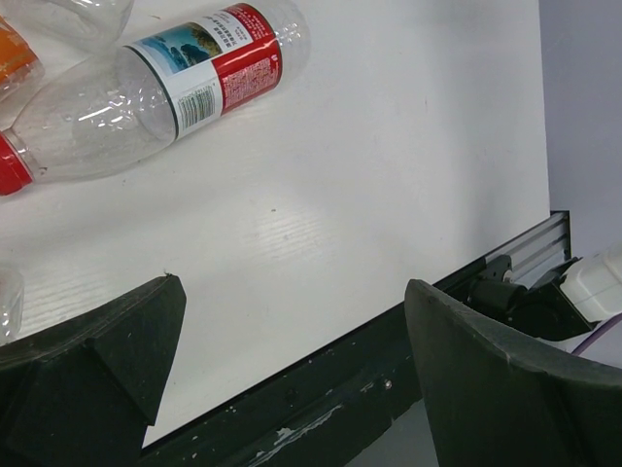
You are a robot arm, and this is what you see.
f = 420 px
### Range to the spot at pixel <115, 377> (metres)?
0.098 m

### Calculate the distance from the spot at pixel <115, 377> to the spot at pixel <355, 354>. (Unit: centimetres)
37.1 cm

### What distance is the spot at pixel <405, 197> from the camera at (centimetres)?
47.8 cm

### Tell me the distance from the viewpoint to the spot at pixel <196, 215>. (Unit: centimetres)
32.6 cm

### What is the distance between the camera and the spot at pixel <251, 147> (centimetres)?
35.1 cm

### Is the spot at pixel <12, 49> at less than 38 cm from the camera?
yes

